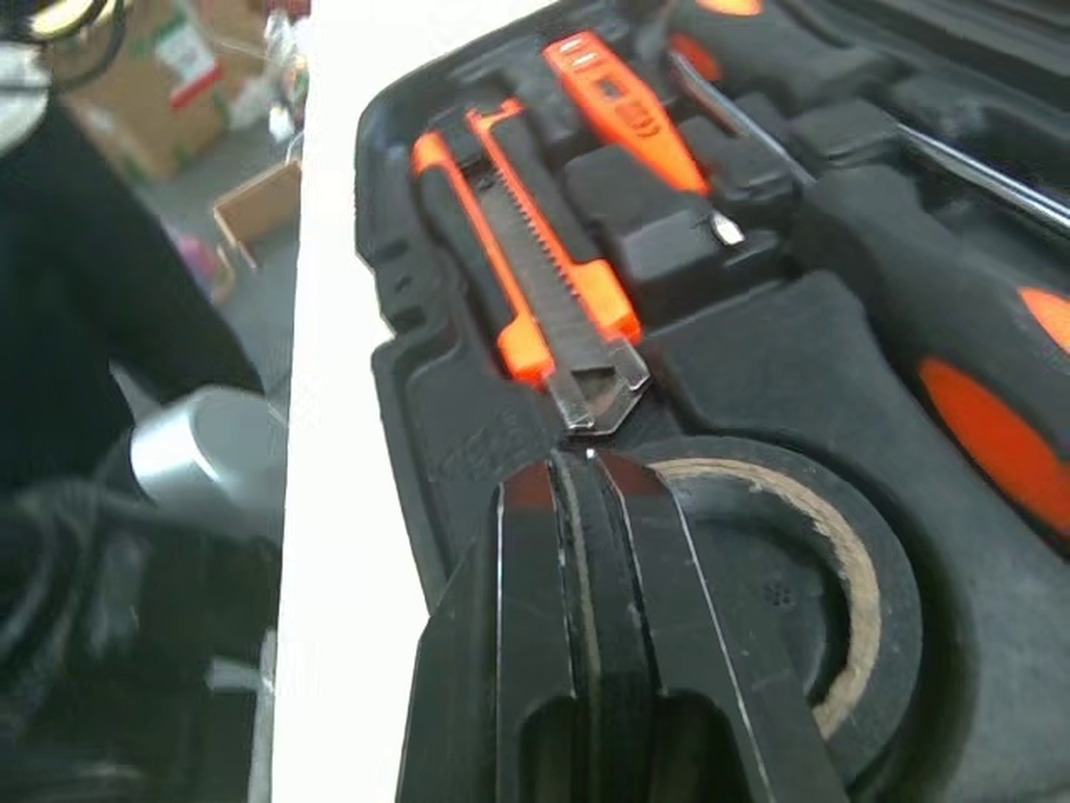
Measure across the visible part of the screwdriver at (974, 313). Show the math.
Actual size ≈ 2.3 cm
Edges: (906, 373), (1021, 273)
Apparent size = √((1021 − 906)² + (373 − 273)²) = 152 px
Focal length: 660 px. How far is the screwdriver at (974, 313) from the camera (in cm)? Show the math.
Distance = focal length × actual size / apparent size = 660 × 2.3 / 152 = 10.0 cm
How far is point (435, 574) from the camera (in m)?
0.106
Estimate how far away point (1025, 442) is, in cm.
8.7
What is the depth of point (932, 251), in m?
0.108
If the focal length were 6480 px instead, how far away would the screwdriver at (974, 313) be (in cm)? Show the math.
Distance = focal length × actual size / apparent size = 6480 × 2.3 / 152 = 98.1 cm
